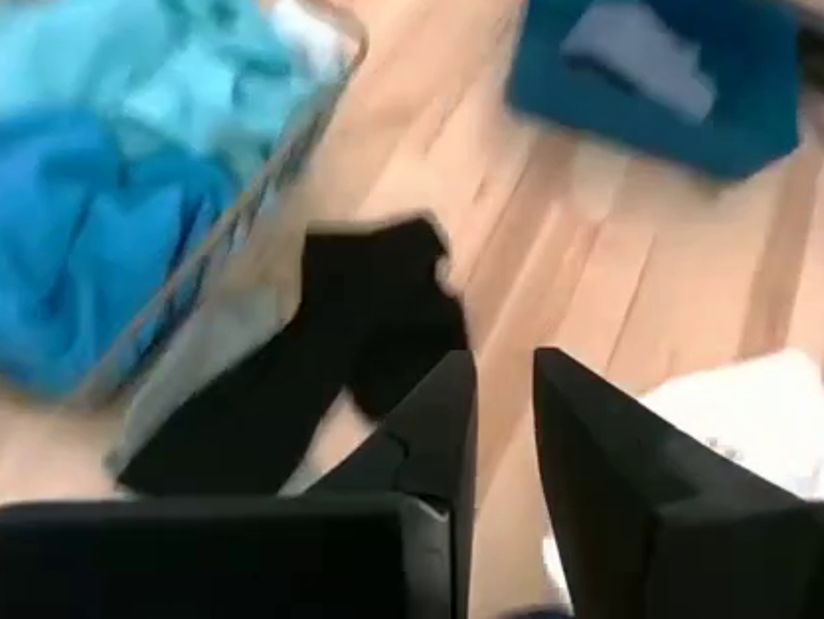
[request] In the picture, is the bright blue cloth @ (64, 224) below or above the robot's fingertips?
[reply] Above.
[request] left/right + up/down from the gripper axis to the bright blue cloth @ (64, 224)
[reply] Left by 20.3 centimeters, then down by 3.0 centimeters.
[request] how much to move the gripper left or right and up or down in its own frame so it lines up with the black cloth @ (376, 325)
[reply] Left by 6.5 centimeters, then down by 13.4 centimeters.
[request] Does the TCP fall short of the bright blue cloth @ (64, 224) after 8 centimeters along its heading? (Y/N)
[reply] Y.
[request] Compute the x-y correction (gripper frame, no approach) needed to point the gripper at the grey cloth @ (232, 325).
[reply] Left by 15.5 centimeters, then down by 12.0 centimeters.
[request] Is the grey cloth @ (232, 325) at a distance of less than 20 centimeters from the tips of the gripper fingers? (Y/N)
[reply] N.
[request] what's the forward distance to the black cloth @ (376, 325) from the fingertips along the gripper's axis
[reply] 31.3 centimeters.
